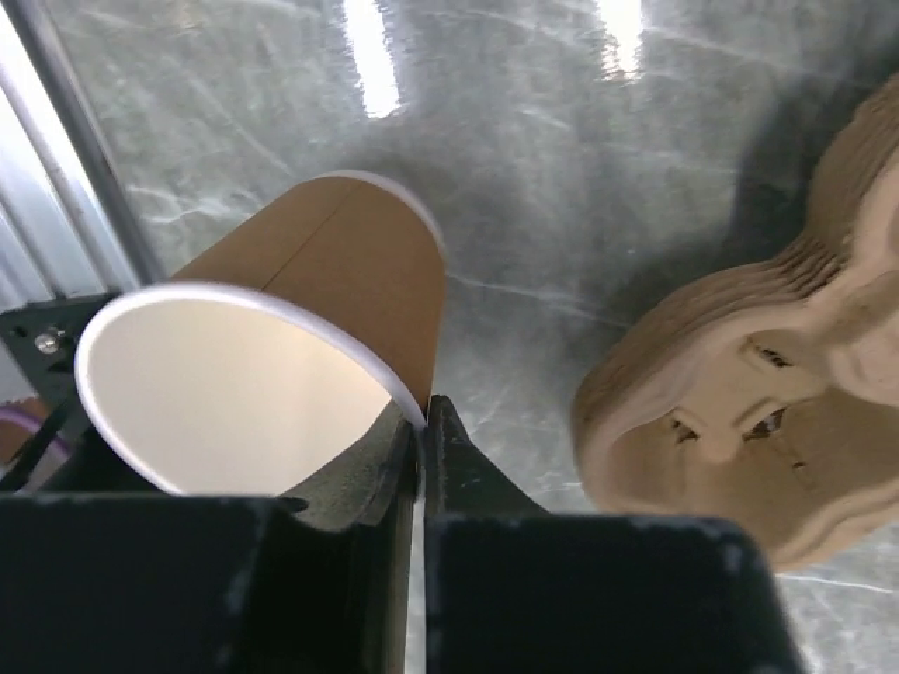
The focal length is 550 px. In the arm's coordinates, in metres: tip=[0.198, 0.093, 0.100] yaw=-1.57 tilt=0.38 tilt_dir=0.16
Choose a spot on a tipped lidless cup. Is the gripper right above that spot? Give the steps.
Tipped lidless cup: at (325, 268)
Going straight down, the gripper lands at: (450, 272)
Offset right in the image ~ -0.022 m
Offset up in the image ~ 0.039 m
Image right, in the arm's axes = (cos(yaw), sin(yaw)) = (cos(-1.57), sin(-1.57)) = (0.001, -1.000)
Image up, in the arm's axes = (-sin(yaw), cos(yaw)) = (1.000, 0.001)
Move = offset right * image right + offset up * image up = -0.022 * (0.001, -1.000) + 0.039 * (1.000, 0.001) = (0.039, 0.022) m
New position = tip + move = (0.198, 0.093) + (0.039, 0.022) = (0.237, 0.115) m
Distance to move = sqrt(0.039**2 + 0.022**2) = 0.045 m
Lined up (within 0.02 m)? 0.045 >= 0.02, so no
